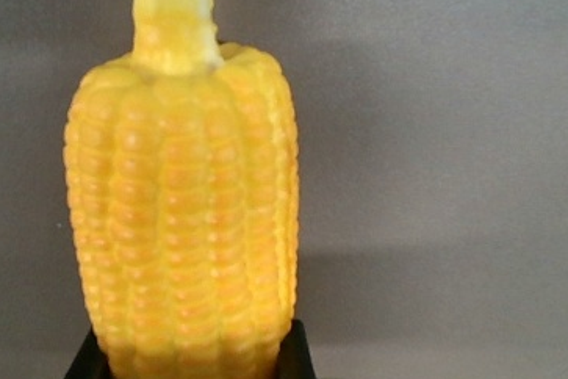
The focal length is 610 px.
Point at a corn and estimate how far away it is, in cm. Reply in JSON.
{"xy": [180, 133], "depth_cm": 11.7}
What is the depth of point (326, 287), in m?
0.17
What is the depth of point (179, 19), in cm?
12.1
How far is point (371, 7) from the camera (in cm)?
14.7
